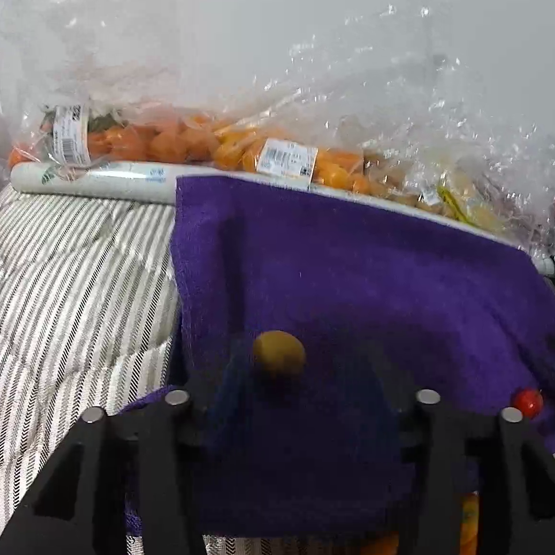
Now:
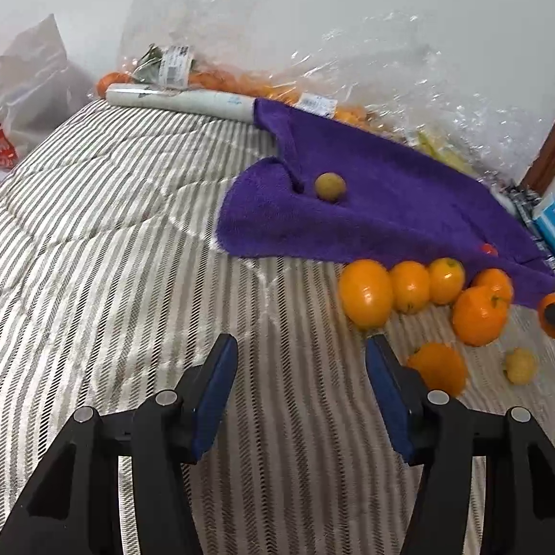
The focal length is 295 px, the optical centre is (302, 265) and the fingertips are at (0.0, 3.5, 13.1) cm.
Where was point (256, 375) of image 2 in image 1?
out of view
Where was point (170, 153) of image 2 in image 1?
[60, 298]
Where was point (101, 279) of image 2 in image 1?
out of view
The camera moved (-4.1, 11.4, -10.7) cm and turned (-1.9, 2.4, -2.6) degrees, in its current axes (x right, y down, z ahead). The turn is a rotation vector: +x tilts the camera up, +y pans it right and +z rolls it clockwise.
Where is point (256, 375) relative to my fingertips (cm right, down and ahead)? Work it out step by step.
Match in image 1: out of view, so can't triangulate
Depth ≈ 13.1 cm
Right of the camera ≈ -2.2 cm
Down from the camera ≈ 5.2 cm
From the fingertips = (right, down, depth) - fingertips = (-2.2, 5.2, 13.1) - (0.0, 3.5, 13.1) = (-2.2, 1.7, 0.0) cm
Is that point where the fingertips would close? maybe
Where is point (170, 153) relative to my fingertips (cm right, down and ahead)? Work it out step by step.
Match in image 1: (60, 298)
Lens distortion: too large to triangulate
Depth ≈ 23.9 cm
Right of the camera ≈ -12.1 cm
Down from the camera ≈ -10.3 cm
From the fingertips = (right, down, depth) - fingertips = (-12.1, -10.3, 23.9) - (0.0, 3.5, 13.1) = (-12.1, -13.8, 10.8) cm
Is that point where the fingertips would close? no
